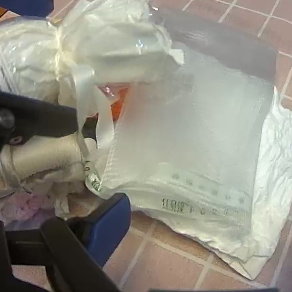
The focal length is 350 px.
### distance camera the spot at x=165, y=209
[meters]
around 0.175 meters

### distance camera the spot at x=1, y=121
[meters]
around 0.121 meters

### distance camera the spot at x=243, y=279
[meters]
around 0.181 meters

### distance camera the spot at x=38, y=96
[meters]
around 0.149 meters

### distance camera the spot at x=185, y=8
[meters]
around 0.311 meters

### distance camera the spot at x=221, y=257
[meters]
around 0.186 meters

